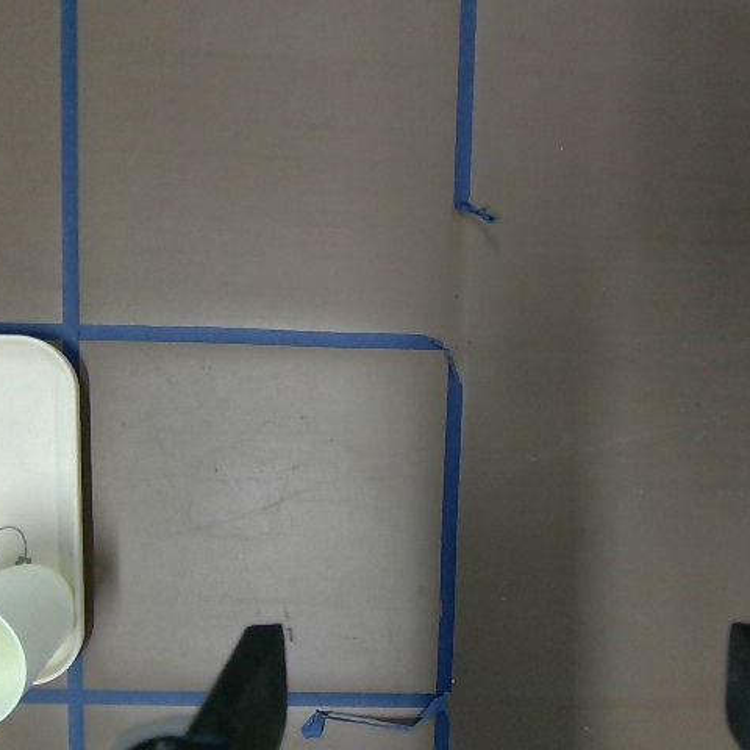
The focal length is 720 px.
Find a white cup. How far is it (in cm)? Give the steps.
Pixel: (13, 616)
Opposite edges: (14, 567), (14, 708)
Span in the image = 708 - 567 = 141 px
Real span ≈ 8.1 cm
Depth = focal length × real span / span in the image = 720 × 8.1 / 141 = 41.4 cm
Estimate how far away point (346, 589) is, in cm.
47.3
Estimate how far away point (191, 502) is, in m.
0.464
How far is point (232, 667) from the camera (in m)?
0.125
